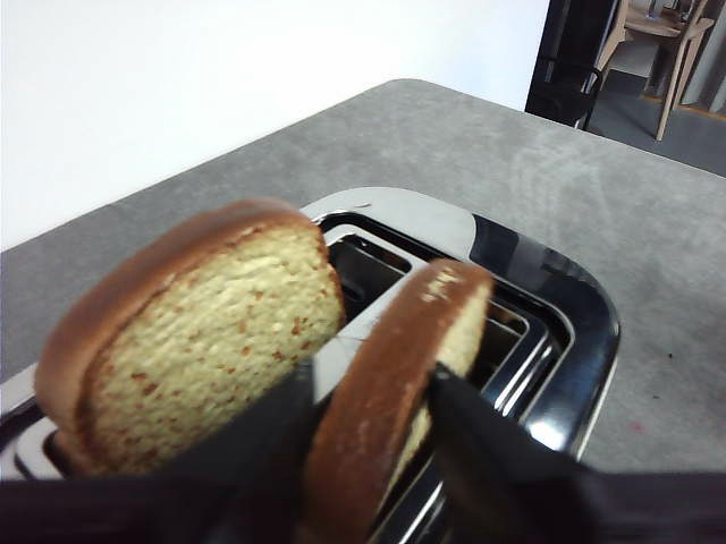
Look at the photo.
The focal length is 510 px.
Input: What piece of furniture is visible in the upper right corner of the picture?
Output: It is a chair with light-coloured legs.
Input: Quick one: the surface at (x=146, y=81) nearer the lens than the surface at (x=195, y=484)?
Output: no
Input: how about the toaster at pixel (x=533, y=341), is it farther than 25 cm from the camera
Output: no
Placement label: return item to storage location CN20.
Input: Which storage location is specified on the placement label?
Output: Location CN20.
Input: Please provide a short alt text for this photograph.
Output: Two slices of bread stand in the slots of a shiny toaster on a grey surface.
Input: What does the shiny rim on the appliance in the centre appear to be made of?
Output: It appears to be made of polished metal.
